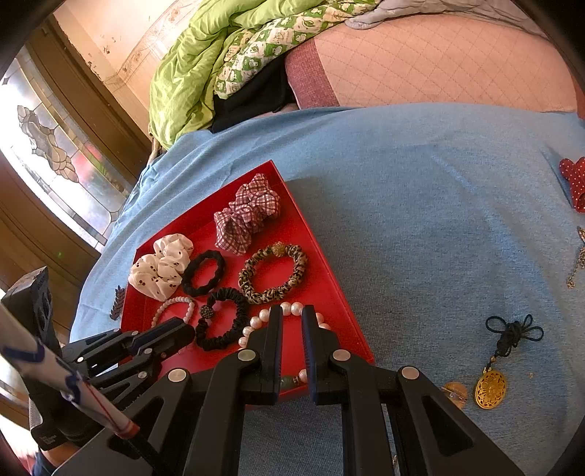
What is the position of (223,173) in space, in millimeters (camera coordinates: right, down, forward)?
(-113, -136, 359)

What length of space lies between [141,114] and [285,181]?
109.3cm

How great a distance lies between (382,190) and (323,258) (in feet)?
0.361

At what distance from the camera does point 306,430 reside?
112 mm

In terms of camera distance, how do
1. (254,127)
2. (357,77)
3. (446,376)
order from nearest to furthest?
1. (446,376)
2. (357,77)
3. (254,127)

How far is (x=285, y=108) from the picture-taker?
18.44 inches

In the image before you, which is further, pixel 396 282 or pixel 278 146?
pixel 278 146

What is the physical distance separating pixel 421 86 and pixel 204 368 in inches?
20.73

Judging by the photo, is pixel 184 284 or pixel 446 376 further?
pixel 184 284

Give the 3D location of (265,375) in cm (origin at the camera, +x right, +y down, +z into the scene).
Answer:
(-0.8, 4.4, 7.2)

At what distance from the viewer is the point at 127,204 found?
0.576m

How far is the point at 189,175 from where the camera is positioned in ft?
1.352

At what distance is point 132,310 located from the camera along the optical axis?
223mm

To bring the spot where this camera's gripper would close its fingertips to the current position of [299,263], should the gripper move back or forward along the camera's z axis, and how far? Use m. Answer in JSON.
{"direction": "forward", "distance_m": 0.048}

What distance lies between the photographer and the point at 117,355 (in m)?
0.137

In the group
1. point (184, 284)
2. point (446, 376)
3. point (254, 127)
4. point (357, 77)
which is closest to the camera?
point (446, 376)

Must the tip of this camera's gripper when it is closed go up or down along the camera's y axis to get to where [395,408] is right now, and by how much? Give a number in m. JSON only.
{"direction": "down", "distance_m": 0.019}

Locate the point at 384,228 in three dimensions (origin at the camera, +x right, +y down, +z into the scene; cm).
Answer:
(8.1, -2.0, 17.6)

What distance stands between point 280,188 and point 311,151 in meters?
0.095

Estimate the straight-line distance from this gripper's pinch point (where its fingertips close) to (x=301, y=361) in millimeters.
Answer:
40

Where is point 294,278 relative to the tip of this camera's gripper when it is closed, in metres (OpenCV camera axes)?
(0.003, -0.017, 0.042)

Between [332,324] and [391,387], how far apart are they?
0.280 feet

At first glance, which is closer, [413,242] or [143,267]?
[413,242]

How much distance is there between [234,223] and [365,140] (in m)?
0.204

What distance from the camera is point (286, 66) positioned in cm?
37.9

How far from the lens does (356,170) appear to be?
234 mm

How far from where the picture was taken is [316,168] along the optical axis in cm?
26.6
